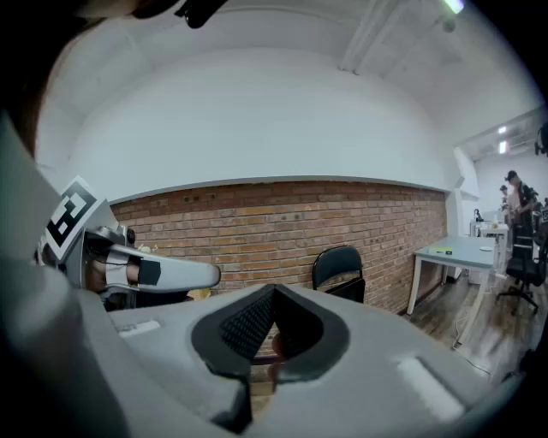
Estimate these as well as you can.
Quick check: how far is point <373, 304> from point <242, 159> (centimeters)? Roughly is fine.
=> Approx. 153 centimeters.
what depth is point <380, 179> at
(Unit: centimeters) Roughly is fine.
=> Approx. 76 centimeters.
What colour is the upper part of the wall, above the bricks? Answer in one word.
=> white
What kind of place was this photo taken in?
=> an indoor workspace or lab
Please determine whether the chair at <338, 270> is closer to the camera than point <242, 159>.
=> No.
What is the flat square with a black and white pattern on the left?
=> a fiducial marker
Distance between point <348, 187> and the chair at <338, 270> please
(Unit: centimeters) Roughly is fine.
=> Approx. 60 centimeters.
